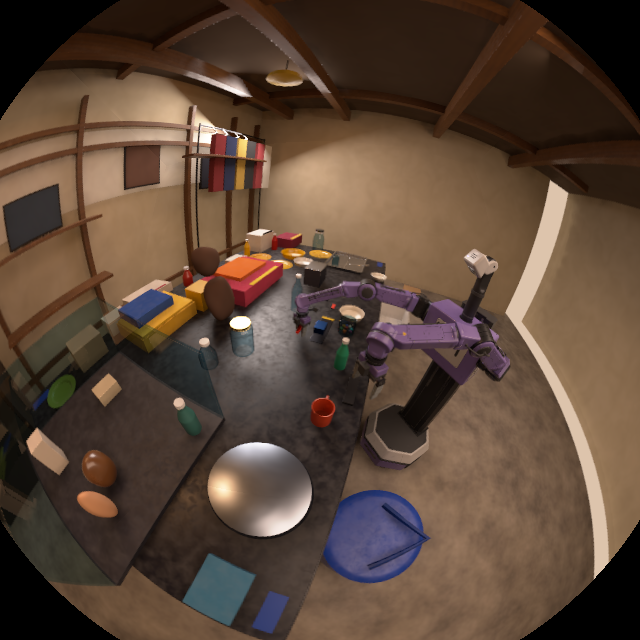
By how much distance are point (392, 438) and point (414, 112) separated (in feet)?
14.08

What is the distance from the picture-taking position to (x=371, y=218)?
3.83m

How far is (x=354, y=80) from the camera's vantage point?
1.69 meters

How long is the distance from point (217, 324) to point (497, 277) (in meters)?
4.83

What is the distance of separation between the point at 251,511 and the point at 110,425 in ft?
2.28

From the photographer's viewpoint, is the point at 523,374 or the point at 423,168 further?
the point at 423,168

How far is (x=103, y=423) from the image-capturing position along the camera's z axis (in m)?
0.58

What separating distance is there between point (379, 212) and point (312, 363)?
356.5 centimetres

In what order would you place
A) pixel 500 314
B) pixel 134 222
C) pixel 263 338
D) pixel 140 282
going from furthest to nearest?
1. pixel 500 314
2. pixel 140 282
3. pixel 134 222
4. pixel 263 338

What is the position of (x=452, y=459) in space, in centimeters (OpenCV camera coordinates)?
(109.5, 115.3, 140.9)

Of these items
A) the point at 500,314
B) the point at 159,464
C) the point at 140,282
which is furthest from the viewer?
the point at 500,314

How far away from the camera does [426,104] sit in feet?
5.92

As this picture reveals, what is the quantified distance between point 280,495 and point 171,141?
3494mm

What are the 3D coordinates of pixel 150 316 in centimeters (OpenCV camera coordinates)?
(-97.9, -2.0, 106.1)

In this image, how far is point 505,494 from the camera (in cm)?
104.1

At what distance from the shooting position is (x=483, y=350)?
1.854 feet

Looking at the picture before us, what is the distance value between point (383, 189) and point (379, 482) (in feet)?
13.68

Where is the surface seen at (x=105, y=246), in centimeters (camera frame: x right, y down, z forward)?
(-236.9, -81.2, 161.9)

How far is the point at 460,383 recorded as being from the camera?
0.85m

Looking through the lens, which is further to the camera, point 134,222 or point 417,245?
point 417,245

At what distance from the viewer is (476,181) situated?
2818 mm

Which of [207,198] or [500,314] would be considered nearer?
[207,198]

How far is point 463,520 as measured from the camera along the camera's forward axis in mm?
949
